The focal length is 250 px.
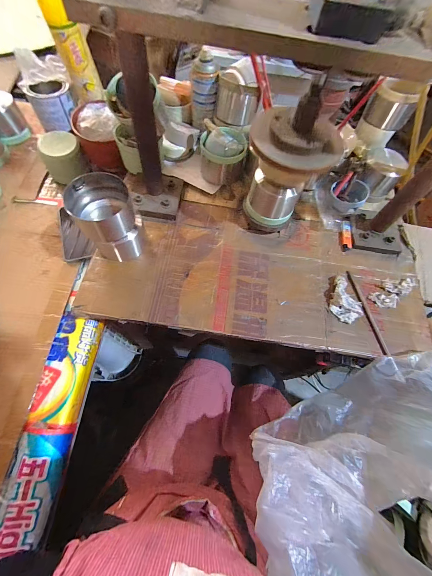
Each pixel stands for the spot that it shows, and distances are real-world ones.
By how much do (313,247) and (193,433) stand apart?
49.1 cm

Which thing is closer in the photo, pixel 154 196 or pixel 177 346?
pixel 154 196

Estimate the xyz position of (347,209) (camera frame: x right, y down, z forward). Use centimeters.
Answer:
(31.8, -19.1, 60.4)

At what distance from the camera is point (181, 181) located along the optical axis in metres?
0.597

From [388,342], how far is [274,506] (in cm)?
40.4

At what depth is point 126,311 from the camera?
1.578ft

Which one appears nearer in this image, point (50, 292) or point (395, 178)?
point (50, 292)

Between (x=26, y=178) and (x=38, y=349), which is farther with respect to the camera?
(x=26, y=178)

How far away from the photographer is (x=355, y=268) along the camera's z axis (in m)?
0.557

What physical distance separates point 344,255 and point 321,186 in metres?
0.199

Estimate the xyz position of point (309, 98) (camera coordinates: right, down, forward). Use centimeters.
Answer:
(13.2, -26.6, 35.1)

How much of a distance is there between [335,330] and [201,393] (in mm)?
328

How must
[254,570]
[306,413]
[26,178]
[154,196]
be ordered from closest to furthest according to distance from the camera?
1. [254,570]
2. [306,413]
3. [154,196]
4. [26,178]

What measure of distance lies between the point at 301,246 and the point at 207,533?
523 millimetres

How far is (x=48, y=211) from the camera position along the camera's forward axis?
2.025 feet

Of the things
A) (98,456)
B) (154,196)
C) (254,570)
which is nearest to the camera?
(254,570)

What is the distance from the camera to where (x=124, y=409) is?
3.313ft

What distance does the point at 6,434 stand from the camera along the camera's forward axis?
1.342 feet

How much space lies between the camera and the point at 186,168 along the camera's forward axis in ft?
2.091

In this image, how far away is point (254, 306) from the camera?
50.8 cm

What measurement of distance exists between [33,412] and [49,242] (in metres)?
0.366

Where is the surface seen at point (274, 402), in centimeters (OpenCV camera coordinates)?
(14.3, 27.9, 60.9)

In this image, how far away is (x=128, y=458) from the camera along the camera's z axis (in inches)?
20.26
